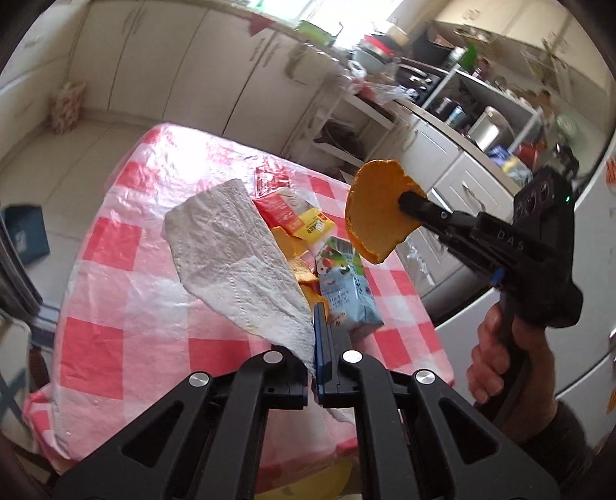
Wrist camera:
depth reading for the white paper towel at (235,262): 11.4cm
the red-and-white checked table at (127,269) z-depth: 16.2cm
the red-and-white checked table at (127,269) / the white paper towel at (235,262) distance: 13.0cm
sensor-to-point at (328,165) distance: 121.0cm
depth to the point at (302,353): 8.4cm
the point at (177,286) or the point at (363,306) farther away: The point at (363,306)
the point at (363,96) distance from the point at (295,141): 44.5cm
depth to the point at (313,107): 108.8cm
